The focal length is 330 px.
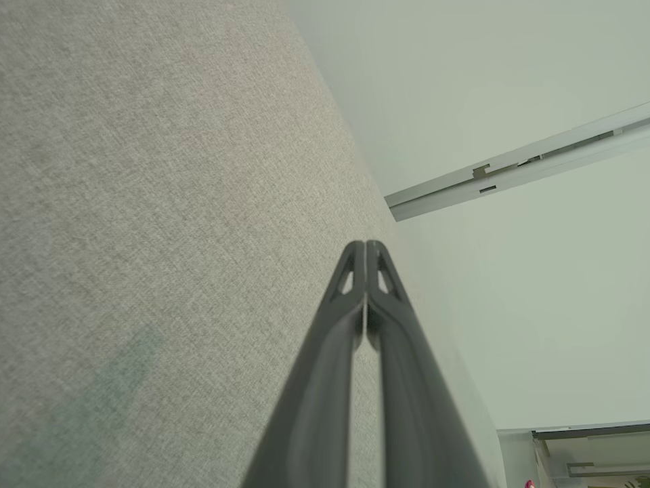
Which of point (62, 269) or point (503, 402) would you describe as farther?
point (503, 402)

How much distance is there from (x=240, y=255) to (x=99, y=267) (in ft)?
0.237

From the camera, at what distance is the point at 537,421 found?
1.081 meters

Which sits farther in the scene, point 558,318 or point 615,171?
point 558,318

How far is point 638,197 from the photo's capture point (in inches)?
23.00

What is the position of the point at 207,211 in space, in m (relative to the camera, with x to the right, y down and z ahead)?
(-0.064, -0.018, 0.187)

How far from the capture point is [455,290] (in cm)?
85.2

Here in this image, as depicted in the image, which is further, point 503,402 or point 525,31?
point 503,402

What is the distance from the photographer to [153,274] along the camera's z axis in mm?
156

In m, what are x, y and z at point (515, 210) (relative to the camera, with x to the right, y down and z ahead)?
(0.419, -0.074, 0.684)

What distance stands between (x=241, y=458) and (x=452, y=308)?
822 millimetres

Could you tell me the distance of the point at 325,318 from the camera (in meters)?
0.074

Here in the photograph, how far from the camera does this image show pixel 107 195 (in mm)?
148

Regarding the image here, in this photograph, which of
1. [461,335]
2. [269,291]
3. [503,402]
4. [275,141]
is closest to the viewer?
[269,291]

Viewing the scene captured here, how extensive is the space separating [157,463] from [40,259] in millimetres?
93

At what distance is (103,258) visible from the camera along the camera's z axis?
14.2 centimetres

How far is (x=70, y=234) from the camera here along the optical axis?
0.440 ft

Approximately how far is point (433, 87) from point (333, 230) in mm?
453

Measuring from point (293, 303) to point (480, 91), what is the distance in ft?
1.837

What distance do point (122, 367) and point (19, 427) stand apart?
0.035m

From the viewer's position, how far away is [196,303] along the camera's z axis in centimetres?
17.0

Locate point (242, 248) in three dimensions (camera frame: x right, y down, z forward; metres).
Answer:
(-0.048, 0.002, 0.201)

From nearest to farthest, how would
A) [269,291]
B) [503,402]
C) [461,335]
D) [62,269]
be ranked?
[62,269], [269,291], [461,335], [503,402]
